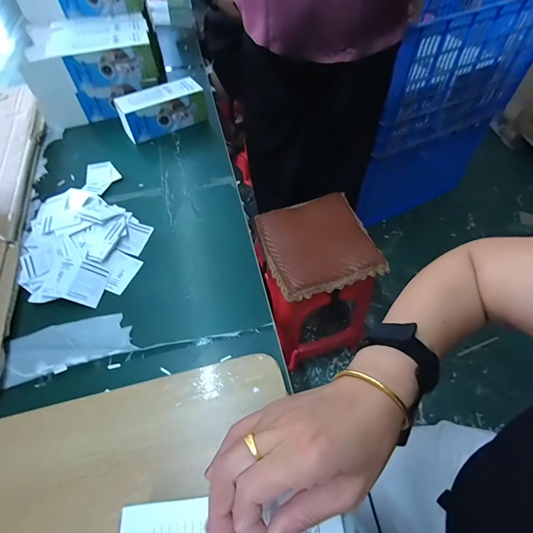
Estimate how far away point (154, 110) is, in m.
0.679
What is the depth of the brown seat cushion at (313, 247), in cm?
85.7
